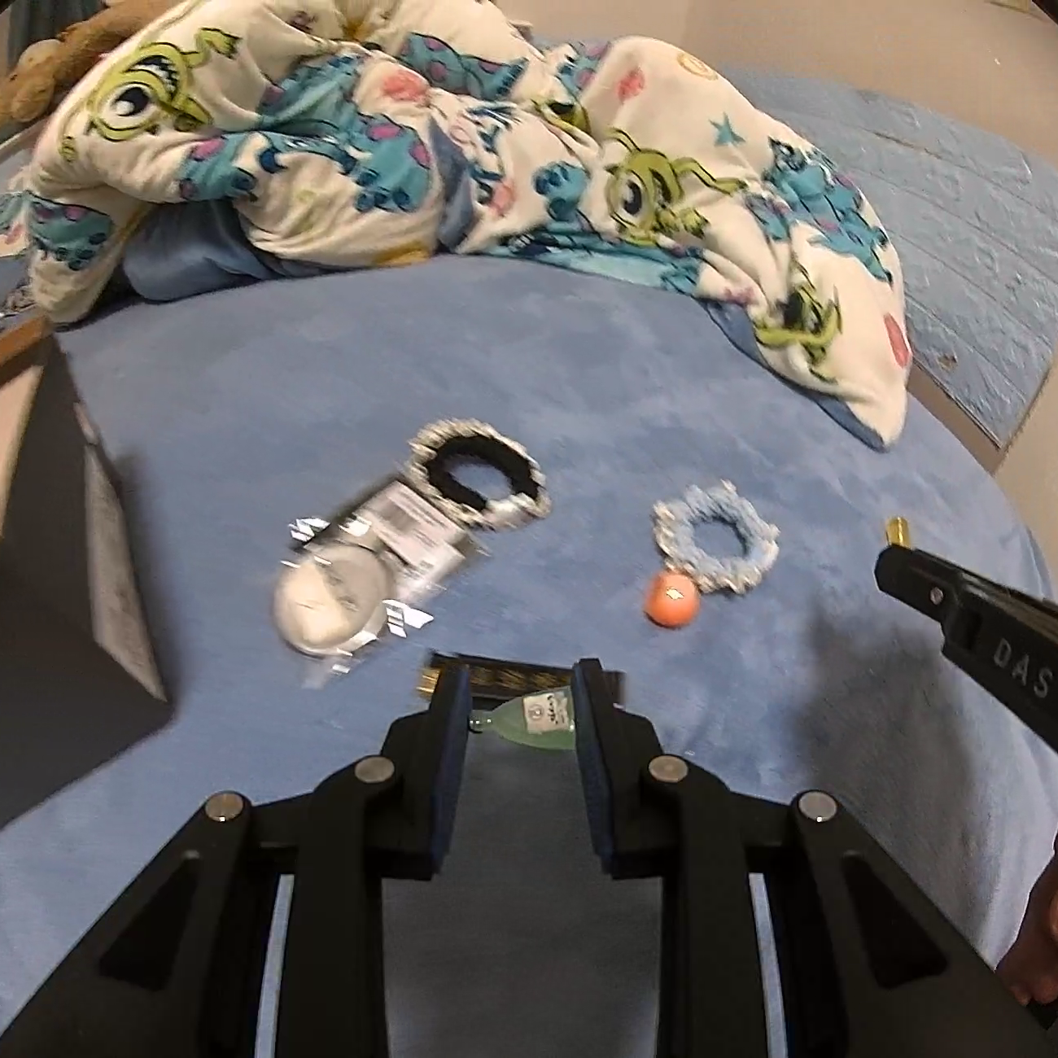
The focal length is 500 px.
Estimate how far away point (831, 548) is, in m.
0.251
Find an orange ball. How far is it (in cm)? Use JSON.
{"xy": [671, 601], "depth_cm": 20.8}
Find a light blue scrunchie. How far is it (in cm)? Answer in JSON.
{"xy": [719, 544], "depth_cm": 24.6}
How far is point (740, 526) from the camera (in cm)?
24.6
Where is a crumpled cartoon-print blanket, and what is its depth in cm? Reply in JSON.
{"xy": [454, 163], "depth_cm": 46.2}
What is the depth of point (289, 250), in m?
0.460
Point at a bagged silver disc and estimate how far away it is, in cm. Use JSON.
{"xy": [340, 603], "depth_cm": 20.5}
